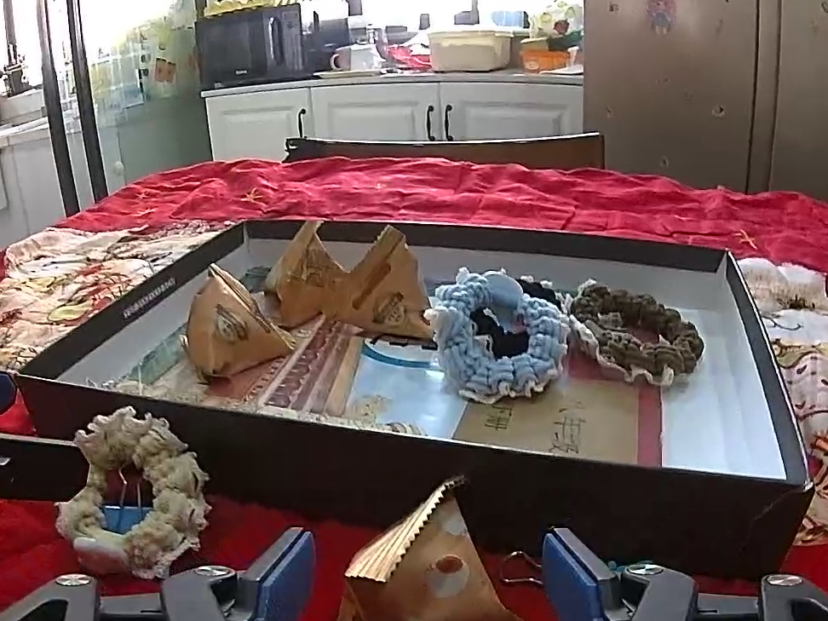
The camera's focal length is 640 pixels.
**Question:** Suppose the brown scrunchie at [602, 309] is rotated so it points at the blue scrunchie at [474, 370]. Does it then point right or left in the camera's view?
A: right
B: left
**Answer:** B

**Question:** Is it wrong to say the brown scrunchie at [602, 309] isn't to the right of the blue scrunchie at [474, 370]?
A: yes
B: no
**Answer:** A

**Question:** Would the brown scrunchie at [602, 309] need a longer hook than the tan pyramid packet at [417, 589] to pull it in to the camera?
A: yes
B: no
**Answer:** A

